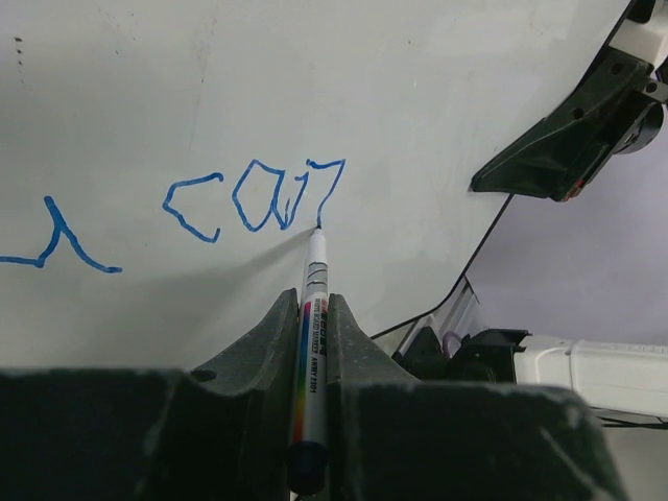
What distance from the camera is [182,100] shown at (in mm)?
129

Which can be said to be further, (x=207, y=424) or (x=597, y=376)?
(x=597, y=376)

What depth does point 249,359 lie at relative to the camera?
8.6 cm

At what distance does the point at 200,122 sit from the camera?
13.7 cm

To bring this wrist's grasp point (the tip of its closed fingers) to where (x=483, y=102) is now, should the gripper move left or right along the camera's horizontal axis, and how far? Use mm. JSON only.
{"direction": "right", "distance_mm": 88}

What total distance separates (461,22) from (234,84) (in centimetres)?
11.0

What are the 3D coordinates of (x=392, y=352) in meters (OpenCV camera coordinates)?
(0.076, 0.125, 0.517)

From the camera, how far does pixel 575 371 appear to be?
1.232ft

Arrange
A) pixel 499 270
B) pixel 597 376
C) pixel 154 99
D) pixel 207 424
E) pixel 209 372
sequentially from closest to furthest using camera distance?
pixel 207 424 → pixel 209 372 → pixel 154 99 → pixel 597 376 → pixel 499 270

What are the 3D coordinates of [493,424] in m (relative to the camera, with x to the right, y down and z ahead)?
(0.013, 0.014, 0.033)

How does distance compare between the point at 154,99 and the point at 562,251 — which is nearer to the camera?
the point at 154,99

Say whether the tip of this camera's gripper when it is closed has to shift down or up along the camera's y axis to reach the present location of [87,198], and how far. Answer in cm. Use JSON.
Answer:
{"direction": "up", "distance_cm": 3.5}

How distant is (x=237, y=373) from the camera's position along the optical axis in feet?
0.252

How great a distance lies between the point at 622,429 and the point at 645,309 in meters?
0.346

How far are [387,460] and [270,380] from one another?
0.043 m

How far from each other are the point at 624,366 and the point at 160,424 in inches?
16.87

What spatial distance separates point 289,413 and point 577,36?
0.258m

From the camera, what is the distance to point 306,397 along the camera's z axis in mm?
91

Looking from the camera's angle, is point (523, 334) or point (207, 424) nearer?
point (207, 424)

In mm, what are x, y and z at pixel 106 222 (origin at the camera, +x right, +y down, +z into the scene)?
(-76, -10, 137)

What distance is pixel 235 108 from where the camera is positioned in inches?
5.57

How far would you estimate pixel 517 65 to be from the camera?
0.707ft

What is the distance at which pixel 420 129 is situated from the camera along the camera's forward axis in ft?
0.682

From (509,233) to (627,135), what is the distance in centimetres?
40.1

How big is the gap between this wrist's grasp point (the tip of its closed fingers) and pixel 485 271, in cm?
63.3

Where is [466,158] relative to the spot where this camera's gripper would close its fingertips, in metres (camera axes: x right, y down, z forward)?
(0.088, -0.076, 0.101)

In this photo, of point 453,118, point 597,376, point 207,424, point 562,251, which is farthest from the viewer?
point 562,251
